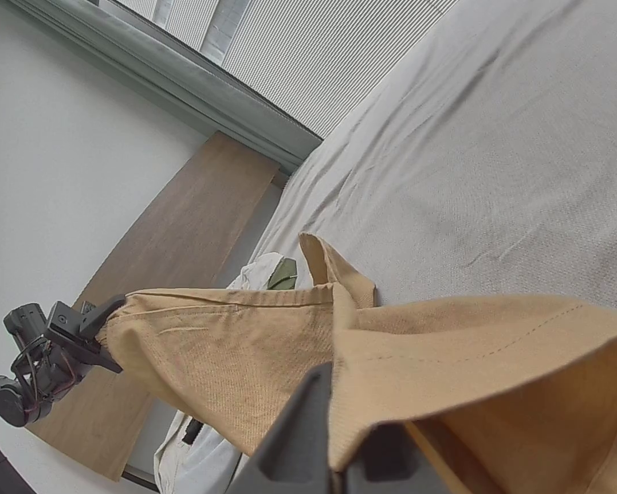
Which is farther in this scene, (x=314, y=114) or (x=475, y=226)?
(x=314, y=114)

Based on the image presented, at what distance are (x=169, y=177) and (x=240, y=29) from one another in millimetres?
773

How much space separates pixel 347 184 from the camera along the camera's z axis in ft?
2.085

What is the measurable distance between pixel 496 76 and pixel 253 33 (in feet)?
4.080

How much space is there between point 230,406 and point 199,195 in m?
1.205

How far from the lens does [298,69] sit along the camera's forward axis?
48.22 inches

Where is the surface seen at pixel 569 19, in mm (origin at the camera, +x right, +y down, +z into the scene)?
(306, -261, 204)

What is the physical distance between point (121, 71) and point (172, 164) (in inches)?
24.62

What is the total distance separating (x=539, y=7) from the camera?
265mm

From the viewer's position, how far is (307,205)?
86.9cm

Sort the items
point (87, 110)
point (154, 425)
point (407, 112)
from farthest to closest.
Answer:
point (87, 110), point (154, 425), point (407, 112)

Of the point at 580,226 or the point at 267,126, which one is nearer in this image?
the point at 580,226

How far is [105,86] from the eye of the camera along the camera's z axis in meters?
1.276

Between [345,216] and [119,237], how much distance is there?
3.181 ft

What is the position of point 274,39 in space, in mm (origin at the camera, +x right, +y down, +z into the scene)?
(-170, -928, 1147)

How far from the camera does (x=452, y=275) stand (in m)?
0.241

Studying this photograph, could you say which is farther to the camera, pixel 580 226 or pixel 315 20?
pixel 315 20

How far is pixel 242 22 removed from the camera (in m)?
1.120

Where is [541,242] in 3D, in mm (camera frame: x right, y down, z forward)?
(161, 1, 170)

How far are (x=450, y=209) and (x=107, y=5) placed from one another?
6.486 ft

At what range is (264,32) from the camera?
113.0 centimetres

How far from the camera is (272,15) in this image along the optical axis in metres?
1.059

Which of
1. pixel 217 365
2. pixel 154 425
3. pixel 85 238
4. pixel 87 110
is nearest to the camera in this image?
pixel 217 365
